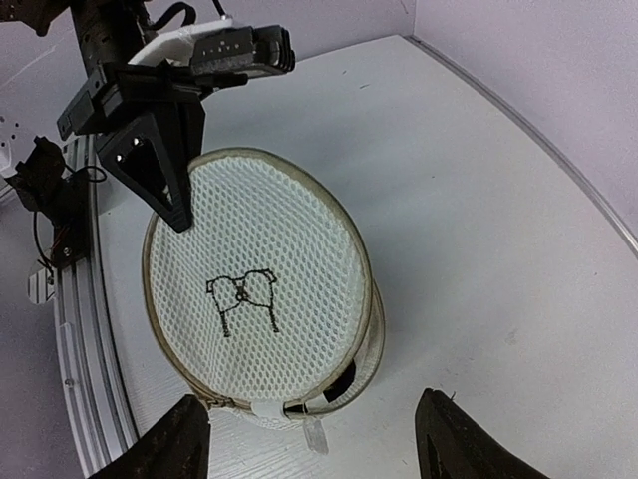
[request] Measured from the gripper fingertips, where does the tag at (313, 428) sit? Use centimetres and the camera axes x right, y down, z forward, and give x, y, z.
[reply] [0.1, 13.7, 21.5]
